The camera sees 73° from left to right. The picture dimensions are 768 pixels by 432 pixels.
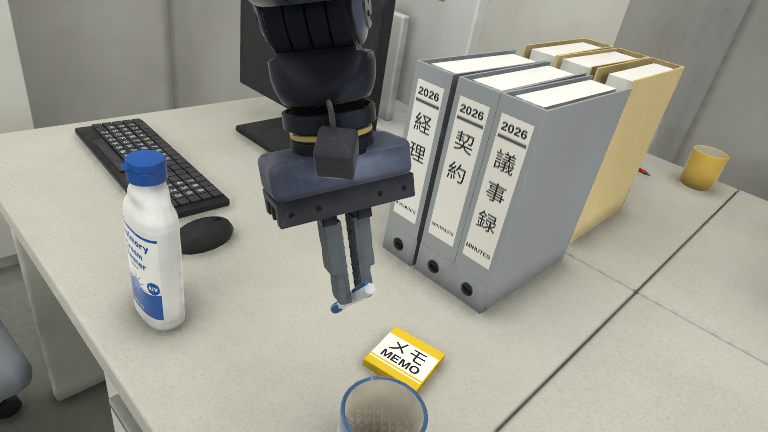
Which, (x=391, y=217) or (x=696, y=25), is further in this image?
(x=696, y=25)

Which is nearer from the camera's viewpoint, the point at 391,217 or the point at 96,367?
the point at 391,217

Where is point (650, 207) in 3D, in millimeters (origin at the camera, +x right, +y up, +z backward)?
(588, 19, -1138)

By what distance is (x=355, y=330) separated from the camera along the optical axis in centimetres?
67.4

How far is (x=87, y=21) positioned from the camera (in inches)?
76.38

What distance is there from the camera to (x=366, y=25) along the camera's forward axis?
35.3 centimetres

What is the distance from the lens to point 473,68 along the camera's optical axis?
28.30 inches

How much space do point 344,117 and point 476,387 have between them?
0.41 m

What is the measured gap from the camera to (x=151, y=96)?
7.371 ft

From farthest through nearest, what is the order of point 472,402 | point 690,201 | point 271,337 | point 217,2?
point 217,2 → point 690,201 → point 271,337 → point 472,402

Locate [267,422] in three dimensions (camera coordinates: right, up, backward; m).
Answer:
(-0.122, -0.216, -0.539)

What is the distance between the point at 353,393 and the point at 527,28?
163.8 centimetres

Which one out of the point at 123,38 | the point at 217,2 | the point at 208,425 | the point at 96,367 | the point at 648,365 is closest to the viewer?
the point at 208,425

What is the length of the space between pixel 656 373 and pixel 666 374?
0.01m

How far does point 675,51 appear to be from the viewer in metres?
2.11

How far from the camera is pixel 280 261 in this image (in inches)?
30.47

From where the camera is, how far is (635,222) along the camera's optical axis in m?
1.06

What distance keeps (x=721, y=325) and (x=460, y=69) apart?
57.1cm

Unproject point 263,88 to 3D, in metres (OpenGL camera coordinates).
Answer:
(-0.269, 0.285, -1.152)

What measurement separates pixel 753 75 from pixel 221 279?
3.03 meters

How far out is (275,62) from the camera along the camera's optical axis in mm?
356

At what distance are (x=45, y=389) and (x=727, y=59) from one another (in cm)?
330.7
